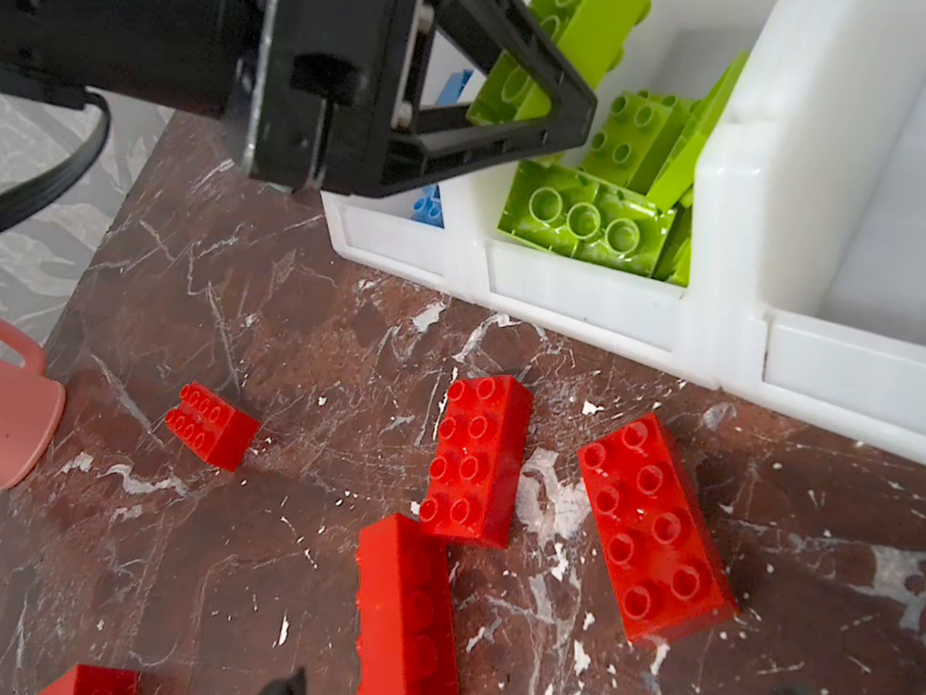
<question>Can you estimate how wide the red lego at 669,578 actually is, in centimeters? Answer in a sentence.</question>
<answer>The breadth of the red lego at 669,578 is about 3.2 centimeters.</answer>
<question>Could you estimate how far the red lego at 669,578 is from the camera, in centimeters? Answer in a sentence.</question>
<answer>The camera sees the red lego at 669,578 at a depth of 18.6 centimeters.</answer>
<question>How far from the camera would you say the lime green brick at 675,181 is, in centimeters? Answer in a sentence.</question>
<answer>Relative to the camera, the lime green brick at 675,181 sits at a depth of 21.9 centimeters.</answer>
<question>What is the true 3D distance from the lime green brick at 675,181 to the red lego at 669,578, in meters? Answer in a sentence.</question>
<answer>The lime green brick at 675,181 and the red lego at 669,578 are 0.124 meters apart.</answer>
